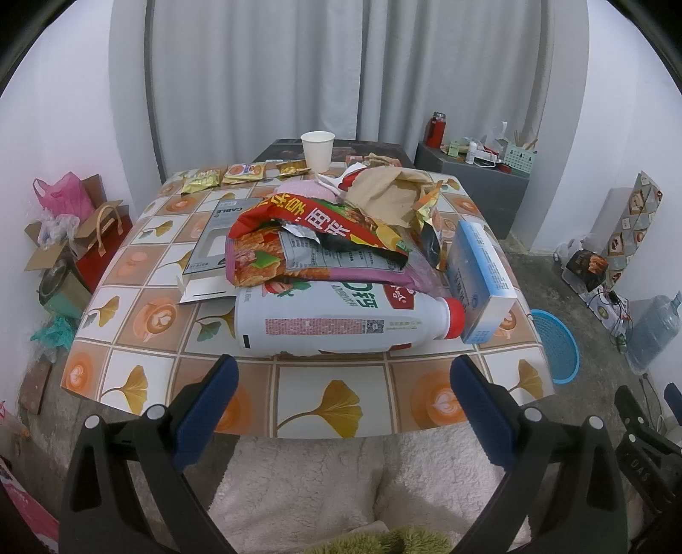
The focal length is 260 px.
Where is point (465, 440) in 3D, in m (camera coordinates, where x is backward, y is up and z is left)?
(-0.214, -0.157, -0.128)

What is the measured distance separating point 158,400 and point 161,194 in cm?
50.2

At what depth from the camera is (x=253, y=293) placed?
192mm

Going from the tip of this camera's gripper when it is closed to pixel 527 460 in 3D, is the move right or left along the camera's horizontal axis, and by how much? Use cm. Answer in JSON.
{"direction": "right", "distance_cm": 4.8}

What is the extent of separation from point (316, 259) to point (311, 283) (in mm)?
26

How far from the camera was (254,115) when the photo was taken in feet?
3.211

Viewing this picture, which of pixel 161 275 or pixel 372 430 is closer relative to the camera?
pixel 372 430

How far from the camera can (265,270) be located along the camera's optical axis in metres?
0.203

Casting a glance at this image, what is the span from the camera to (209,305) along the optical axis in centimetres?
26.7

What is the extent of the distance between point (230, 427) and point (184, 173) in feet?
2.191

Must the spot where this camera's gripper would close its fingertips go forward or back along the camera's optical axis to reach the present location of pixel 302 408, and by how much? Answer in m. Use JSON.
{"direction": "forward", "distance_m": 0.066}

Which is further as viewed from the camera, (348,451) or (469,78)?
(469,78)

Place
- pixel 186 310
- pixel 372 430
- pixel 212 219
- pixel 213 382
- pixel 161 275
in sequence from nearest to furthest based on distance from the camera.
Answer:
pixel 213 382 → pixel 372 430 → pixel 186 310 → pixel 161 275 → pixel 212 219

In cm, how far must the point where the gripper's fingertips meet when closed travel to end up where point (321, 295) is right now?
7.4

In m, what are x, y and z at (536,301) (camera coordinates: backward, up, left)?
(-0.953, -0.068, -0.888)

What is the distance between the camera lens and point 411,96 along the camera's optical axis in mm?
959

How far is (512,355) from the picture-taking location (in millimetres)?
234

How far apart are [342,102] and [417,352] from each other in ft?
3.591

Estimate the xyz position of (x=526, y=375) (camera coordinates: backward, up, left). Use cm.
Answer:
(-21.5, -9.4, -19.5)

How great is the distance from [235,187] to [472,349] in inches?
20.11

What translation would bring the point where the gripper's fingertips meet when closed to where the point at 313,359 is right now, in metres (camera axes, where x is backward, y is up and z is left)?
(-0.100, -0.030, 0.024)

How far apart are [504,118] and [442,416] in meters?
1.576

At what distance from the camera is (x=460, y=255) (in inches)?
10.65

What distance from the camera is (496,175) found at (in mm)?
995

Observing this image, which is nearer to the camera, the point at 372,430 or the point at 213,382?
the point at 213,382

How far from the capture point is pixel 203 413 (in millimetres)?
71

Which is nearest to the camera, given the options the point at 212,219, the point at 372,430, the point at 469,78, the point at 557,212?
the point at 372,430
